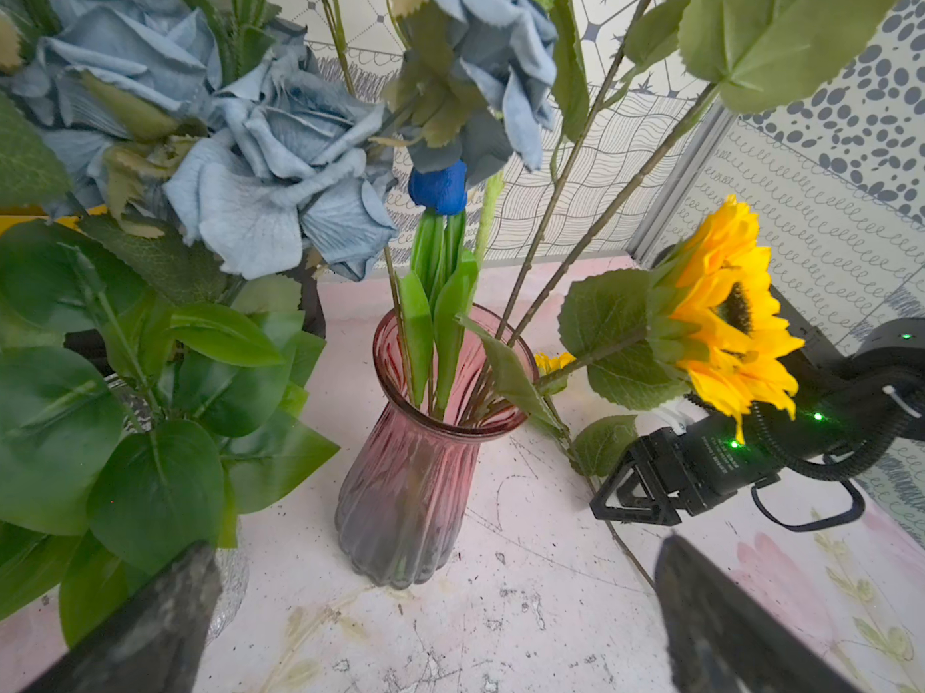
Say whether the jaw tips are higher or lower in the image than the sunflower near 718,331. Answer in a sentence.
The jaw tips are lower in the image.
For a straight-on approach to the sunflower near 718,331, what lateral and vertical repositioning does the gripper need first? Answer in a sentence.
The offset is 97 mm right and 12 mm up.
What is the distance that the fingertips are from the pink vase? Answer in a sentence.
Distance is 200 mm.
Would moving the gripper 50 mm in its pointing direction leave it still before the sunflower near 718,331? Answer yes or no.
yes
